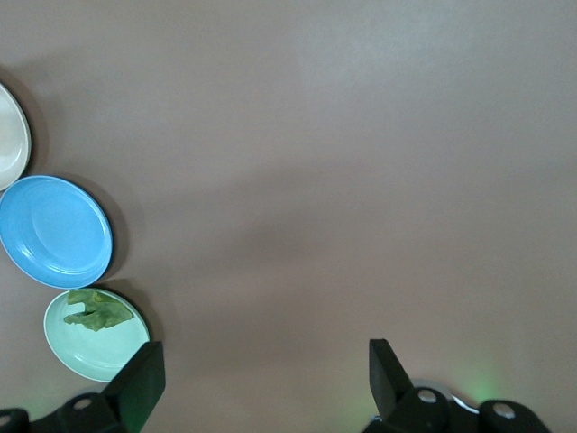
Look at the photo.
In this picture, how far from the camera is the spot at pixel <414, 63>?
Answer:
45.4 centimeters
I'd like to know the distance between the spot at pixel <229, 204> and the spot at pixel <355, 311>.
Answer:
27.0 centimeters
Can you measure the spot at pixel <527, 22> to the lettuce at <100, 310>? It may not be in the frame, in which case answer 'skip'.
Answer:
76.9 centimeters
